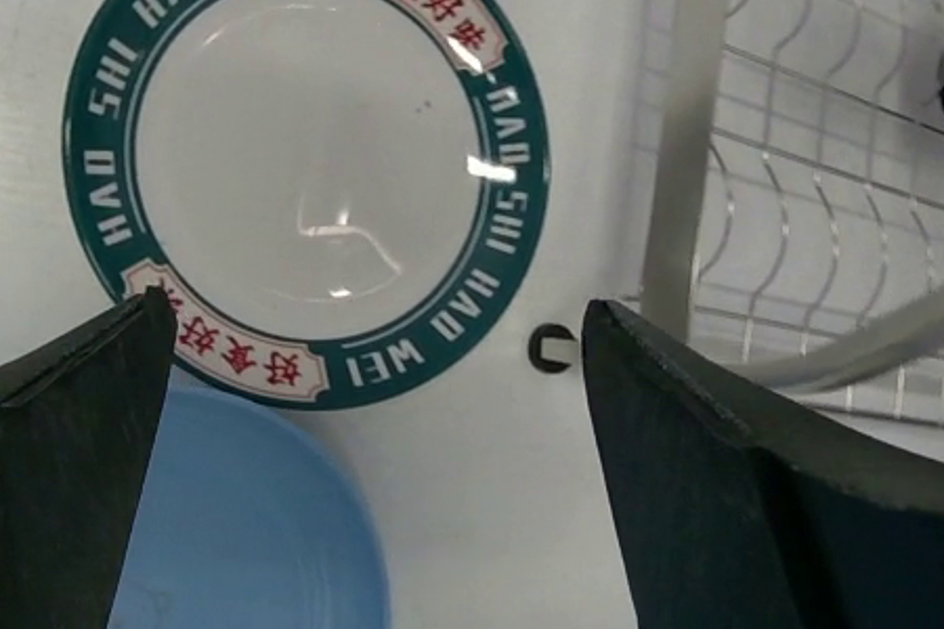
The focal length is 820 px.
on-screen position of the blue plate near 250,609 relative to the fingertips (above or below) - below
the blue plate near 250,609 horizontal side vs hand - left
